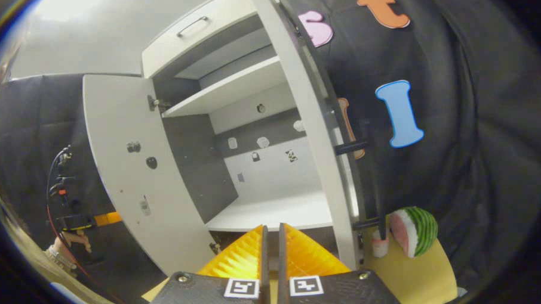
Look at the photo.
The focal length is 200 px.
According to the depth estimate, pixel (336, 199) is 11.7 centimetres from the camera.
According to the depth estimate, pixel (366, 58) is 39.9 centimetres from the camera.
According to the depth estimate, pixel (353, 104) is 46.9 centimetres from the camera.
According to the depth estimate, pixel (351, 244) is 11.9 centimetres from the camera.
